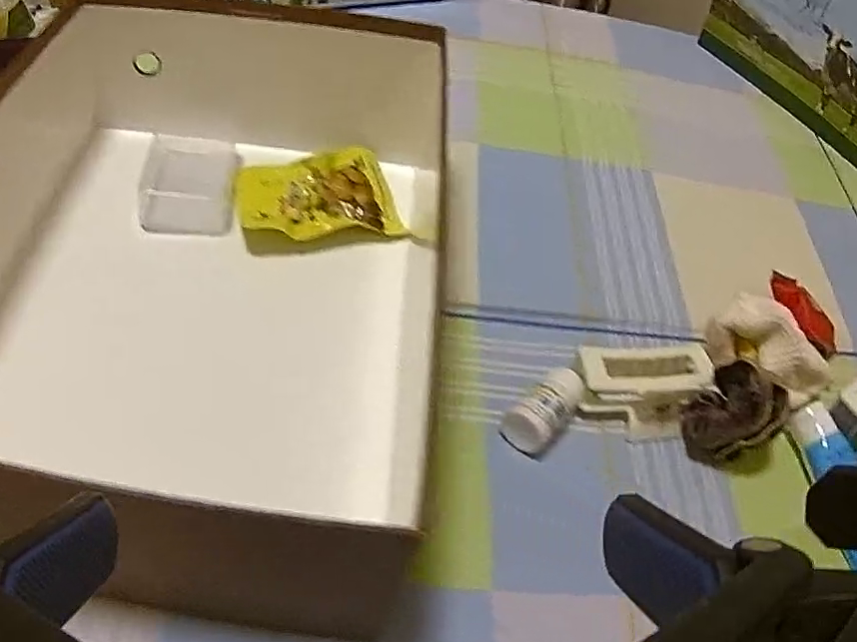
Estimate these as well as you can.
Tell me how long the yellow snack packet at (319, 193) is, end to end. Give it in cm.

Approximately 10.2 cm

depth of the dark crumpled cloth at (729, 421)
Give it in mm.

Approximately 359 mm

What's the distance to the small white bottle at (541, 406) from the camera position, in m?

Approximately 0.369 m

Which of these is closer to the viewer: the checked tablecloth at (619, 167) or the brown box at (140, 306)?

The brown box

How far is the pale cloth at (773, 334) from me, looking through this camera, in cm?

Approximately 39.5 cm

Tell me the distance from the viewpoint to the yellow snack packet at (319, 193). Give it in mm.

Approximately 470 mm

